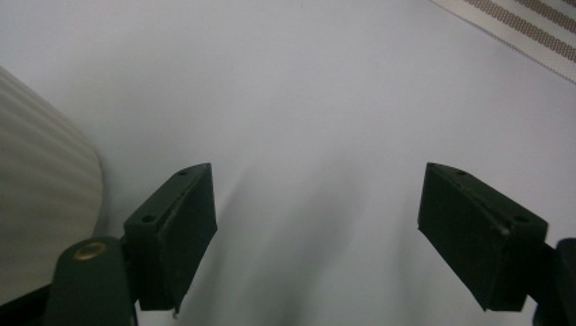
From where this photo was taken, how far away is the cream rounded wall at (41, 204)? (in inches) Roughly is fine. That's 3 inches.
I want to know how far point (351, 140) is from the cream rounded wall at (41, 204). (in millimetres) Roughly 116 millimetres.
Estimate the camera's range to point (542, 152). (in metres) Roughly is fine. It's 0.15 metres away.
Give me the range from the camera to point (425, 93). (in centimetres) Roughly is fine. Around 15 centimetres.
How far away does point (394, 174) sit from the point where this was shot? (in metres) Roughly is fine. 0.14 metres, roughly.
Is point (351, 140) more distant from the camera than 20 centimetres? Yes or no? No.
